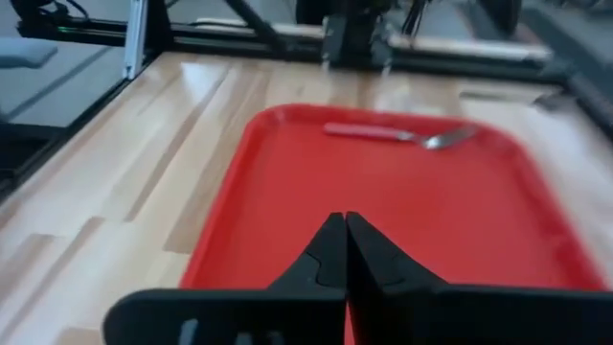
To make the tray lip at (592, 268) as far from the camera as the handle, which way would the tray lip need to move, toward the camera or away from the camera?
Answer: away from the camera
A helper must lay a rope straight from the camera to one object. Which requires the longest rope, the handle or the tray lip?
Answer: the handle
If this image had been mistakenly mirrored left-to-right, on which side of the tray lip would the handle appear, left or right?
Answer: right
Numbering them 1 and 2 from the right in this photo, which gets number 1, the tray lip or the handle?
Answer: the tray lip
